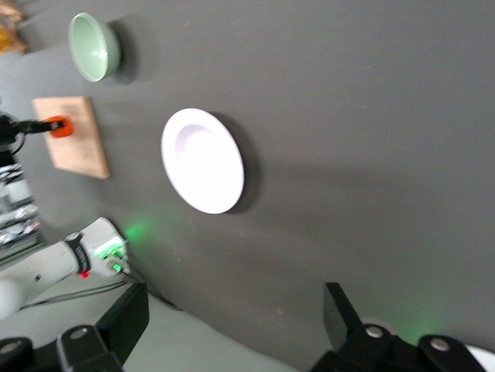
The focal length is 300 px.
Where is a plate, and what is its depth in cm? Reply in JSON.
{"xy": [202, 159], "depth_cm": 63.1}
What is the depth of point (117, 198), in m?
0.921
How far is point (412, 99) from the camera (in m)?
0.379
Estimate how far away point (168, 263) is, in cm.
87.6
